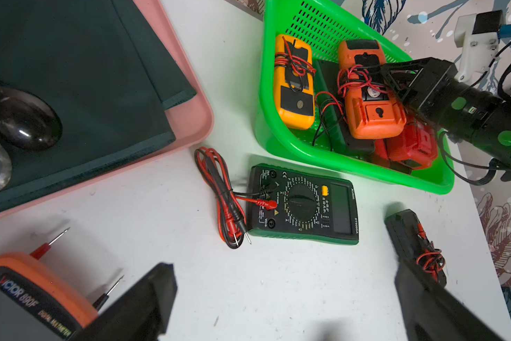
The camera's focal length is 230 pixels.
As the wrist camera sees it, which direction, left or right, brings the gripper toward contact with the orange multimeter at (372, 107)? Right.
Scanning the photo from top to bottom, which of the green multimeter at (315, 213) or the orange multimeter at (372, 107) would you reach first? The orange multimeter.
If the image is read out row by row starting from the top, is the green multimeter at (315, 213) reached after the orange multimeter at (372, 107)? Yes.
If you guide a person facing the camera toward the orange multimeter at (372, 107) by clock directions, with 12 straight ahead, is it closer to 9 o'clock or 3 o'clock? 9 o'clock.
